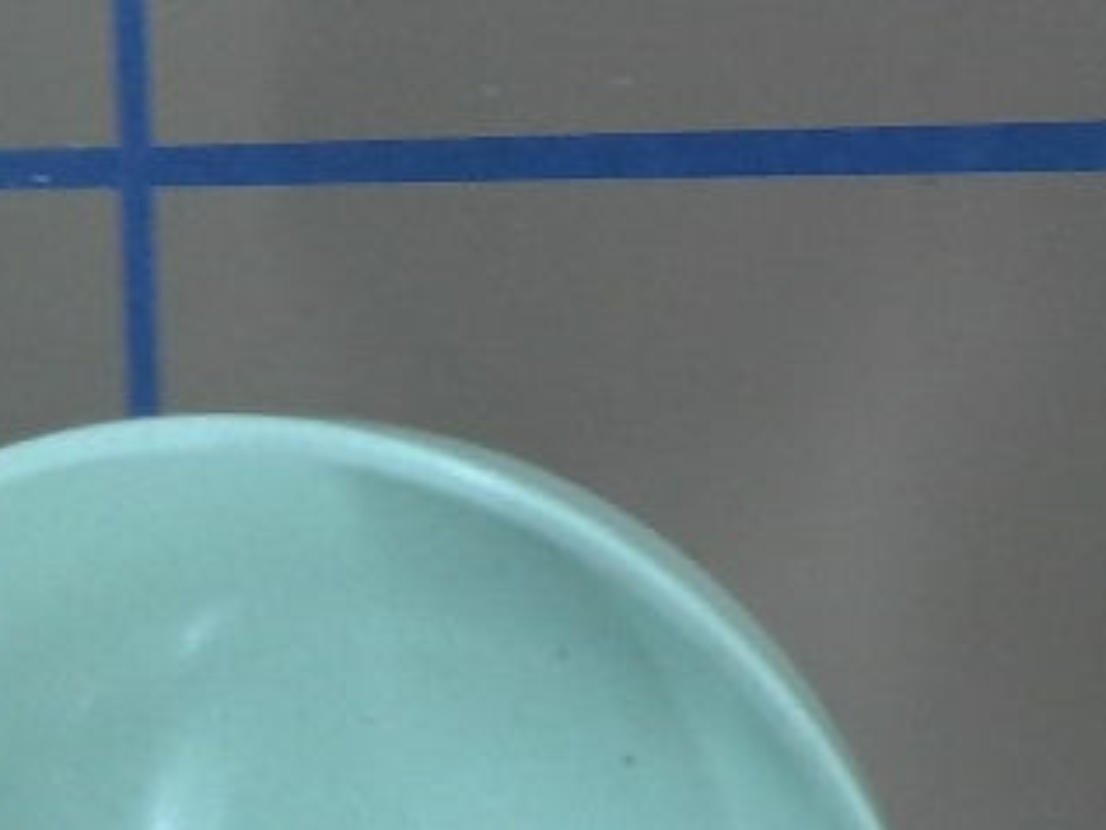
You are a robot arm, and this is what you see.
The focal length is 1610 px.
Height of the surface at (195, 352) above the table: 0.0 centimetres
